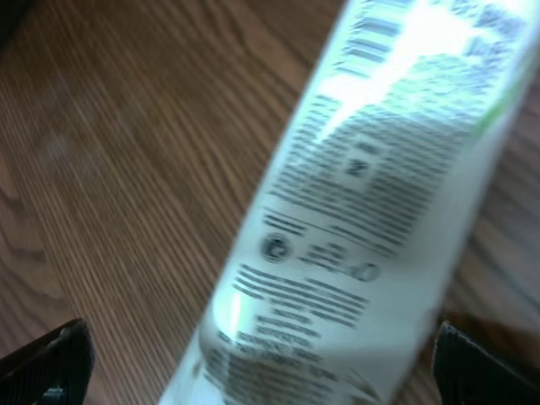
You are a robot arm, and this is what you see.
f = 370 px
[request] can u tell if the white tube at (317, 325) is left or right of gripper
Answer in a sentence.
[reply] It's right for the white tube at (317, 325).
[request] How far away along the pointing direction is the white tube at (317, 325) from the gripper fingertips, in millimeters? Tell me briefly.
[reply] 7 mm ahead.
